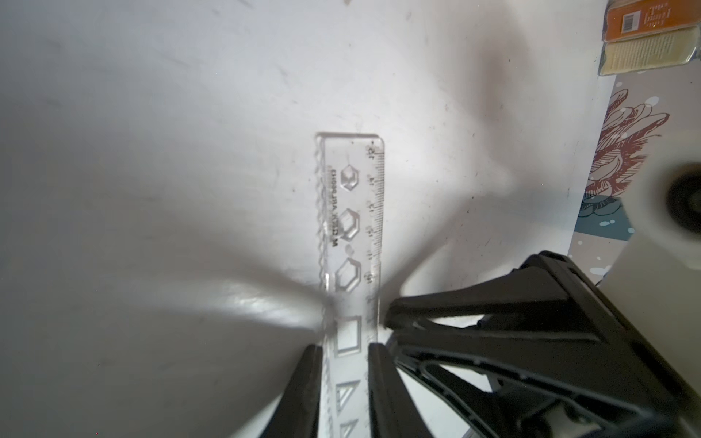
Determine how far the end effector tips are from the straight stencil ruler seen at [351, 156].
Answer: 70 mm.
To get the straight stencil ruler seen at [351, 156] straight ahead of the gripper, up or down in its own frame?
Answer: Up.
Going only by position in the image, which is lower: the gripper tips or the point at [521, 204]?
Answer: The gripper tips.
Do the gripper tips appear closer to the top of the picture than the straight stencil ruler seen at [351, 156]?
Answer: No.
